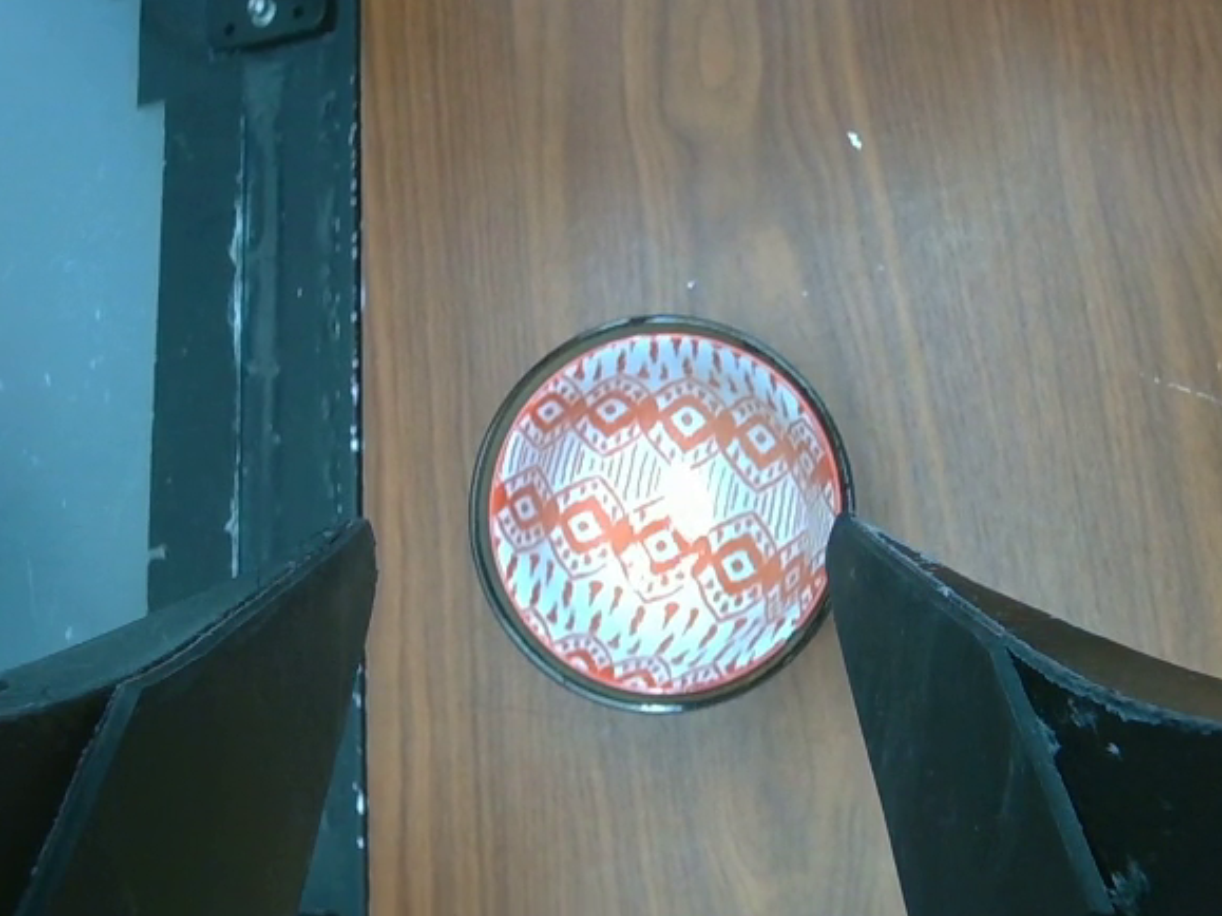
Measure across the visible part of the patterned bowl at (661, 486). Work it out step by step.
True size ~ 12.7 cm
Opposite edges: (608, 701), (706, 323)
Size in the image = sqrt((706 - 608)**2 + (701 - 323)**2) = 390 px
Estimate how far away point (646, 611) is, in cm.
30.6
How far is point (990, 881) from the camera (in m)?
0.087
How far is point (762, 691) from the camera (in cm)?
31.9
